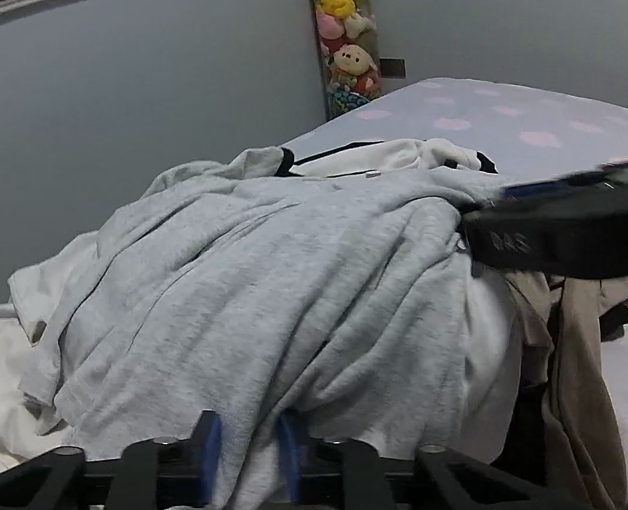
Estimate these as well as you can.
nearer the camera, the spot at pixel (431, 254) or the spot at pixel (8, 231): The spot at pixel (431, 254)
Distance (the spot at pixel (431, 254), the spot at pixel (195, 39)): 1.45 m
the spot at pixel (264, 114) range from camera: 1.70 m
